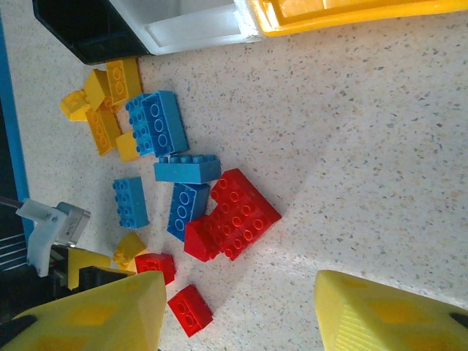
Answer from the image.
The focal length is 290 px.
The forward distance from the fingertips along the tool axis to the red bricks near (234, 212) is 15 cm.
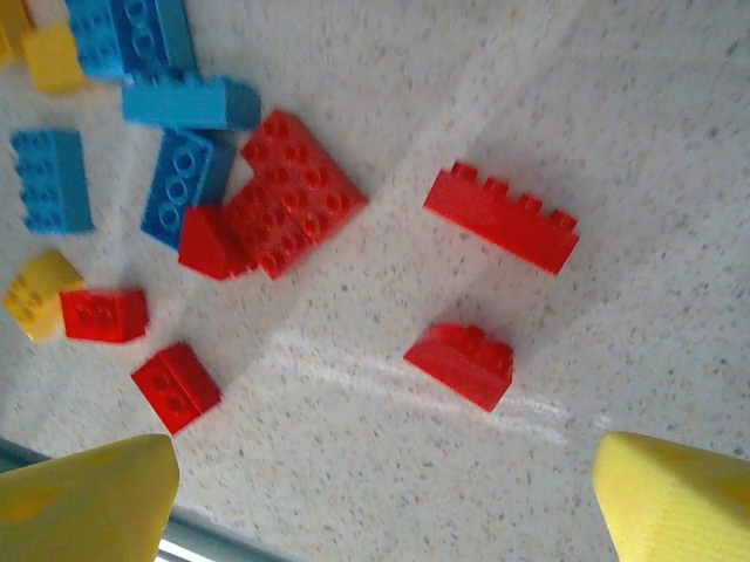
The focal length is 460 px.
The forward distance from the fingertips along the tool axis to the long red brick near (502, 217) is 12 cm.
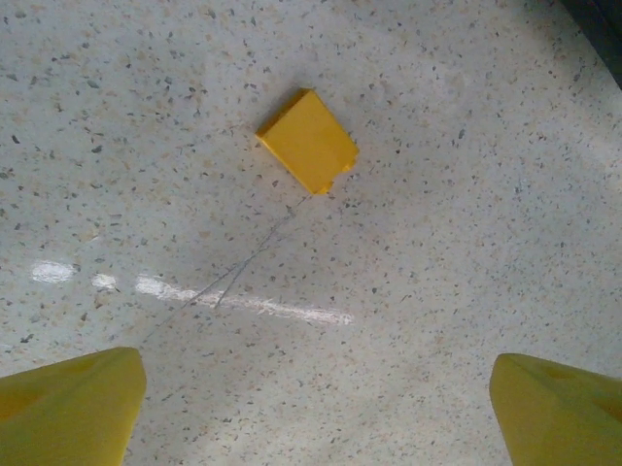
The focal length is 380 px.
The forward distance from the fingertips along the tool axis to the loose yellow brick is 10 cm.
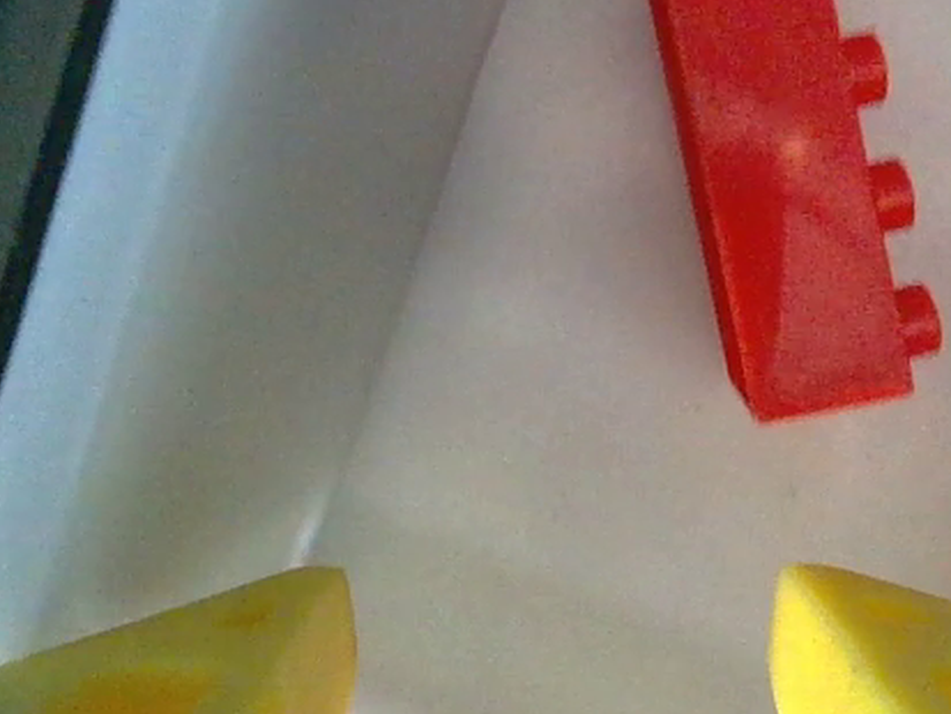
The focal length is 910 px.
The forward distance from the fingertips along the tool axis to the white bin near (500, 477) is 5 cm.
